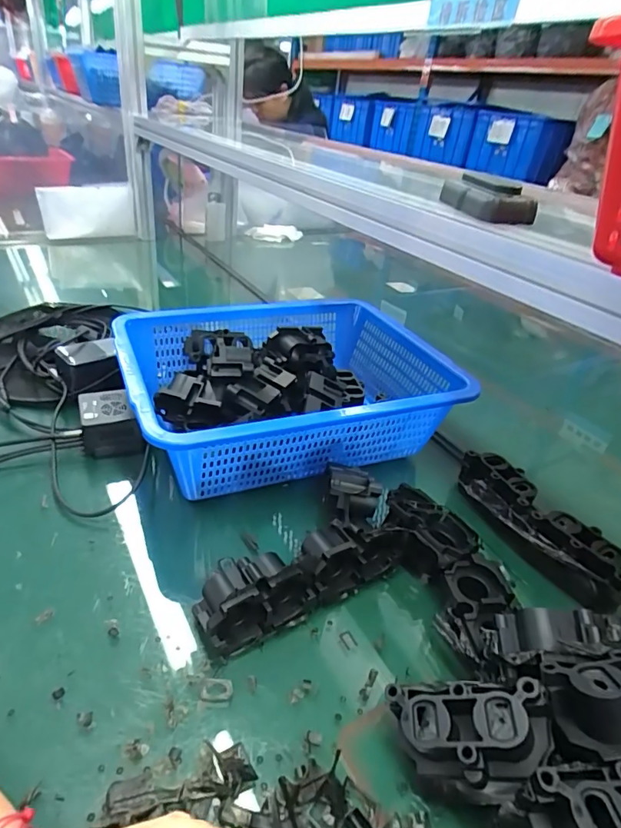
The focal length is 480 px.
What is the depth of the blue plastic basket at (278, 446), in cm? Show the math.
Edge pixels: (145, 442), (472, 377)
True span ≈ 43.9 cm
Span in pixels = √((472 − 145)² + (442 − 377)²) = 333 px
Distance from the camera = focal length × true span / span in pixels = 480 × 43.9 / 333 = 63.3 cm
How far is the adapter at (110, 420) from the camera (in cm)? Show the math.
Edge pixels: (106, 391), (115, 457)
True span ≈ 8.4 cm
Span in pixels = √((115 − 106)² + (457 − 391)²) = 67 px
Distance from the camera = focal length × true span / span in pixels = 480 × 8.4 / 67 = 60.2 cm
